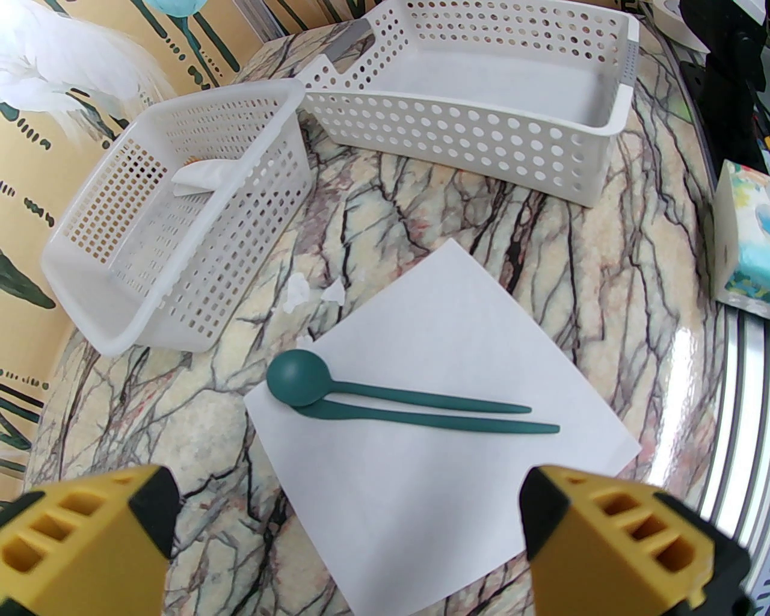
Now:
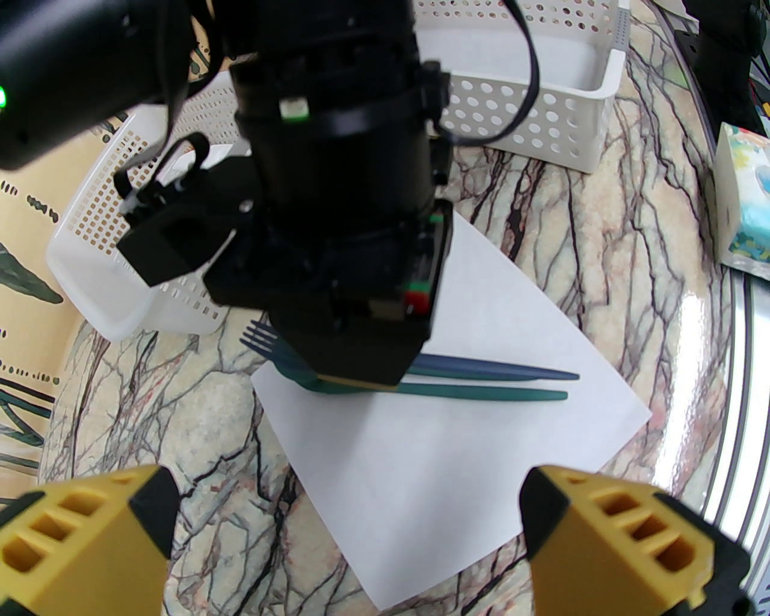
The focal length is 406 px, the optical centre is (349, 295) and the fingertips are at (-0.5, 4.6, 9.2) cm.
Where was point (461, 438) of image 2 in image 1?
[452, 467]
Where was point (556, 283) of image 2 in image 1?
[552, 317]
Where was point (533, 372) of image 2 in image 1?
[525, 405]
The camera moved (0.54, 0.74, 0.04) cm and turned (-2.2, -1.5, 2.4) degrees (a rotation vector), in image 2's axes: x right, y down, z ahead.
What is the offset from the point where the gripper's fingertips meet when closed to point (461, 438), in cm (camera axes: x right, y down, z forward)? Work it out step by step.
Same point in image 1: (452, 467)
Lens distortion: small
Without the rotation = (452, 467) rotated by (2.2, 1.5, -2.4) degrees = (468, 445)
Shift in x = 468 − 461 = 7 px, too small to triangulate
Estimated depth ≈ 21.5 cm
Right of the camera ≈ 6.4 cm
Down from the camera ≈ 8.2 cm
Offset = (right, down, depth) − fingertips = (6.4, 8.2, 21.5) − (-0.5, 4.6, 9.2) = (6.9, 3.6, 12.3) cm
Between the fingers? no
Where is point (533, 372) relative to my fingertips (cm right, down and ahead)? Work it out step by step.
Same point in image 1: (525, 405)
Lens distortion: too large to triangulate
Estimated depth ≈ 21.0 cm
Right of the camera ≈ 10.6 cm
Down from the camera ≈ 4.4 cm
Offset = (right, down, depth) − fingertips = (10.6, 4.4, 21.0) − (-0.5, 4.6, 9.2) = (11.1, -0.2, 11.8) cm
Between the fingers? no
